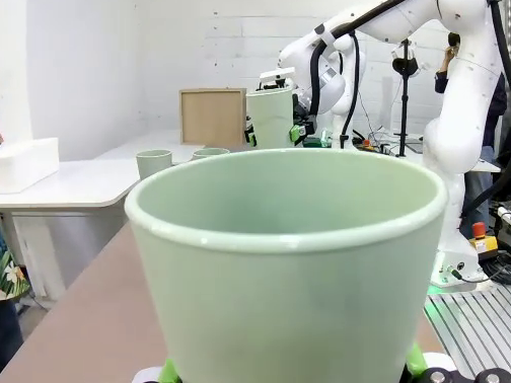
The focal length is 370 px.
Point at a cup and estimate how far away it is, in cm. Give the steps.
Position in the image: (152, 161)
Endpoints: (138, 166), (171, 159)
Size in pixels = sqrt((171 - 138)**2 + (166 - 159)**2) = 34 px
Actual size ~ 8.1 cm
Depth = focal length * actual size / size in pixels = 370 * 8.1 / 34 = 88.1 cm
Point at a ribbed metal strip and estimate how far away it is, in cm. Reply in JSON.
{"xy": [503, 326], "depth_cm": 67.4}
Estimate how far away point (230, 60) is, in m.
3.405
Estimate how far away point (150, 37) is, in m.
3.216
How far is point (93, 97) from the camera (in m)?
2.293
